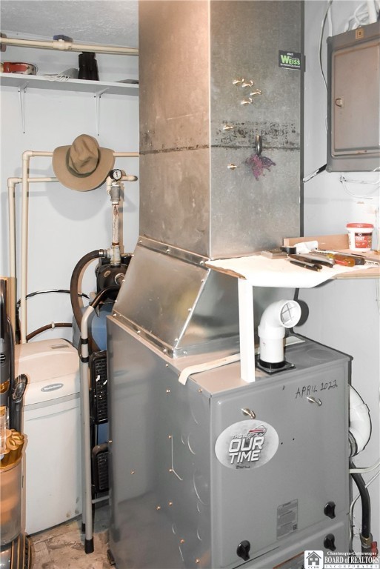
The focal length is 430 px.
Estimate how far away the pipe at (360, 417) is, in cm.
140.0
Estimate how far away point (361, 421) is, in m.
1.362
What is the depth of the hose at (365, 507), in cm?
141.0
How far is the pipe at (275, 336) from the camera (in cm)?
109.5
